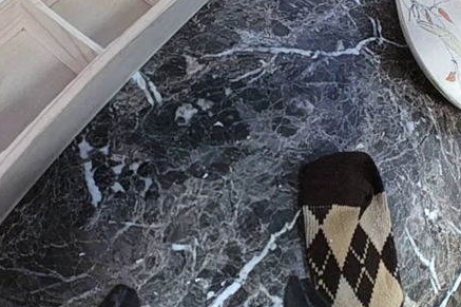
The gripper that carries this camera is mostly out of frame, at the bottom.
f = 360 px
### How far do I need to slide sideways to line up with the wooden divided tray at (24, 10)?
left: 11.1 cm

### How far do I need to slide sideways to line up with the brown argyle sock?
right: 9.8 cm

### how much further forward from fingertips to the brown argyle sock
approx. 9.2 cm

